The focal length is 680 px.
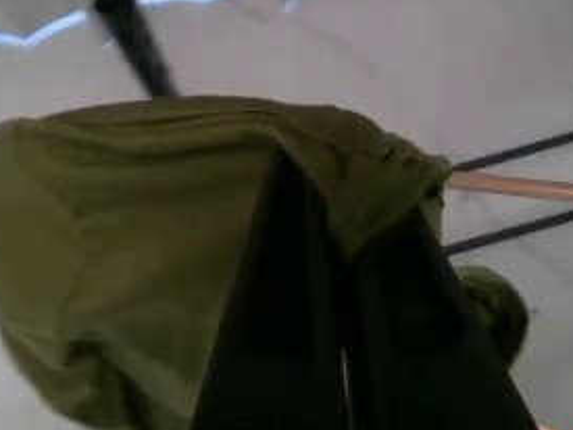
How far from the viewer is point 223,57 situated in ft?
4.67

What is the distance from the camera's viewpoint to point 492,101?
1300 millimetres

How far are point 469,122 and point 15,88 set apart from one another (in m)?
0.97

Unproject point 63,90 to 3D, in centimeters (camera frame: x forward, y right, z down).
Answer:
(144.3, -48.8, -27.1)

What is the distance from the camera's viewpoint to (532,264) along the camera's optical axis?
1.18 metres

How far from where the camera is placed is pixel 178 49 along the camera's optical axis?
144.7cm

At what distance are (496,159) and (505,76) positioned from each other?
18.8cm

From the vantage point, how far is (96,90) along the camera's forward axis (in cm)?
142.6

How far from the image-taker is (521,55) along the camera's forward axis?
133.0cm

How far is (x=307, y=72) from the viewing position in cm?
138.2

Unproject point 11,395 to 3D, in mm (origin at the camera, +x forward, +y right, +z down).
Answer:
(1198, -485, 316)

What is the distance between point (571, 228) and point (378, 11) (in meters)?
0.59

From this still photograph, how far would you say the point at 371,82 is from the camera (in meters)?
1.35

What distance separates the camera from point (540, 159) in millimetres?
1239

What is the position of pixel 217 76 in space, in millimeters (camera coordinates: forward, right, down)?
(1406, -146, -293)
